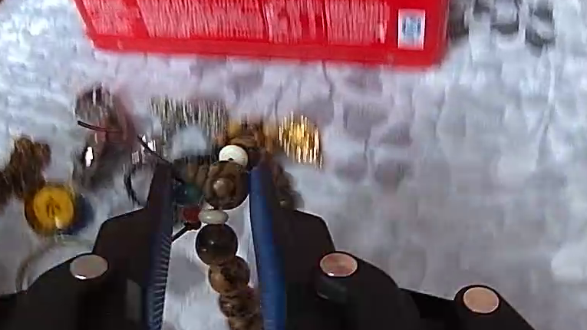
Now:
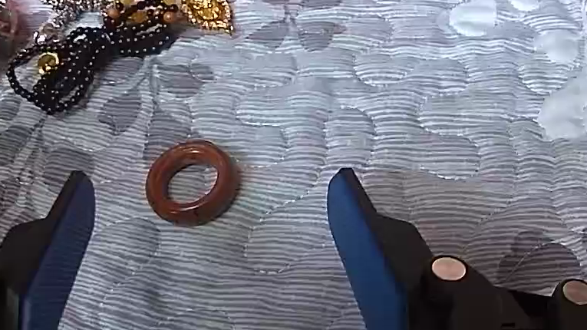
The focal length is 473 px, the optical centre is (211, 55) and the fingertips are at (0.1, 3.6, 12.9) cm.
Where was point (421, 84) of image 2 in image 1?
[467, 228]
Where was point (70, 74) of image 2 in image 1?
[184, 198]
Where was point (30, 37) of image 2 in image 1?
[138, 141]
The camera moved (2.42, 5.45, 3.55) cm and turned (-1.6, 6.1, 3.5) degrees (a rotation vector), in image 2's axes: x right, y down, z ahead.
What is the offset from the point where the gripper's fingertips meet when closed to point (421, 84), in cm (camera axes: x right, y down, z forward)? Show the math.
Match in image 1: (467, 228)
Lens distortion: too large to triangulate
Depth: about 15.6 cm
Right of the camera: about 7.5 cm
Down from the camera: about 1.0 cm
From the fingertips = (right, down, depth) - fingertips = (7.5, 1.0, 15.6) - (0.1, 3.6, 12.9) = (7.4, -2.6, 2.7) cm
Between the fingers? no
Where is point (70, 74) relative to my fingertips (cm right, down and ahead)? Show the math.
Match in image 1: (184, 198)
Lens distortion: small
With the camera's turn undone = (184, 198) rotated by (1.6, -6.1, -3.5) degrees = (142, 188)
Parallax in y = 188 - 74 = 114 px
Pixels from centre = 188 - 55 = 133 px
Depth = (focal length * move down - pixels from centre * move ahead) / parallax = (473 * 5.45 - 133 * 3.55) / 114 = (2577.85 - 472.15) / 114 = 2105.7 / 114 = 18.5 cm
Right of the camera: about -5.7 cm
Down from the camera: about 0.7 cm
From the fingertips = (right, down, depth) - fingertips = (-5.7, 0.7, 18.5) - (0.1, 3.6, 12.9) = (-5.8, -2.9, 5.6) cm
Between the fingers? no
